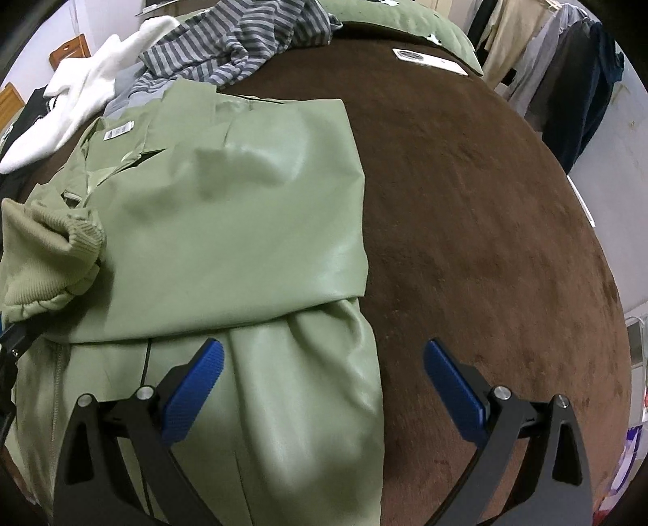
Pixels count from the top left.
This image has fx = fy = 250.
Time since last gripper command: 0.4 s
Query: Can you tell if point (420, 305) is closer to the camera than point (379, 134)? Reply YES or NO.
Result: YES.
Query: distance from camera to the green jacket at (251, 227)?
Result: ~0.166 m.
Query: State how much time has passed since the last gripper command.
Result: 0.4 s
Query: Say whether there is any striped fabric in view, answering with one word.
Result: Yes
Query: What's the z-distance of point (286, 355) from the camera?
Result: ~0.122 m.
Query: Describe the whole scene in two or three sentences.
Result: A light green, shiny jacket lies partly folded on a brown surface, with a black two-fingered gripper reaching in from the bottom of the view. Other fabric items, including a striped grey one and a white one, lie toward the top left. More clothes hang in the background at the top right.
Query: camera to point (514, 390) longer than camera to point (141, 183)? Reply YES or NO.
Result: NO.
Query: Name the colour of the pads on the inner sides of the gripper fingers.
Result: Dark blue
